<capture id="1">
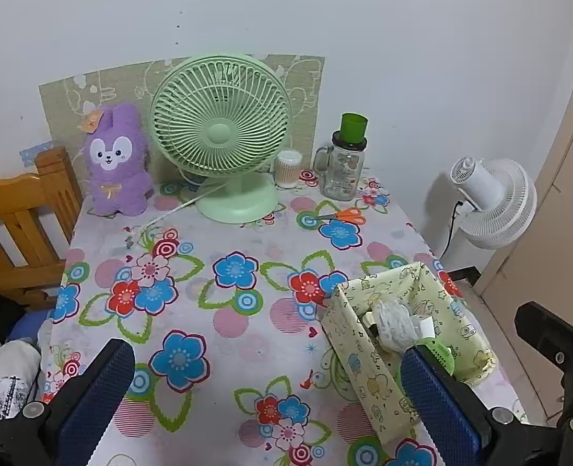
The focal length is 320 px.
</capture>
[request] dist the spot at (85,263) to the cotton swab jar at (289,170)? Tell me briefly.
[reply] Best guess: 46.1 cm.
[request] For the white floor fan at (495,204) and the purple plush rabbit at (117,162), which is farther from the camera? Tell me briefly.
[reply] the white floor fan
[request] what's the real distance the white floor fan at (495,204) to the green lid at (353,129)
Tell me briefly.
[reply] Roughly 51.9 cm.
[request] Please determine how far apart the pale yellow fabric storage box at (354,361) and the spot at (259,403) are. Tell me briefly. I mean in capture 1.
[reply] Somewhere around 13.3 cm.
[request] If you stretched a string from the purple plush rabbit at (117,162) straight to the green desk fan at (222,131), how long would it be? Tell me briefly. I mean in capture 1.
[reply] roughly 25.1 cm
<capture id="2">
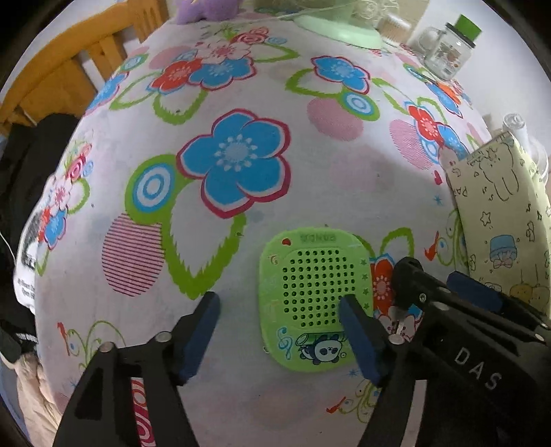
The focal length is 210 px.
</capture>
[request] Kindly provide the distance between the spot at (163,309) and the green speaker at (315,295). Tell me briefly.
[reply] ~9.6 cm
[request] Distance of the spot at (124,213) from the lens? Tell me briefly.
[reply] Around 12.7 cm.
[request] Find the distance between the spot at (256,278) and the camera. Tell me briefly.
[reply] Looks like 12.8 cm.
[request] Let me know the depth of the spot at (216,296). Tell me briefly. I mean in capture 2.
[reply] It's about 11.4 cm away.
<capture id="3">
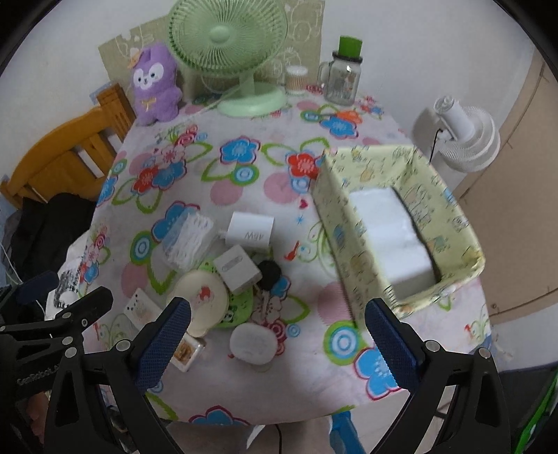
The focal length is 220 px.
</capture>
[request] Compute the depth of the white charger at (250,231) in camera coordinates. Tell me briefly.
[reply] About 26.8 cm from the camera.
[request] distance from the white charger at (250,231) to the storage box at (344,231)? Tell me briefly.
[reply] Close to 11.5 cm.
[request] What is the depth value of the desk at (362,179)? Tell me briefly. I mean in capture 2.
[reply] I'd estimate 15.1 cm.
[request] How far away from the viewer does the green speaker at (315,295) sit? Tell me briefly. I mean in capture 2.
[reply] 12.0 cm, roughly.
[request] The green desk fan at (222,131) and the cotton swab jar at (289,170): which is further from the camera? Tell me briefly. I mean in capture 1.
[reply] the cotton swab jar
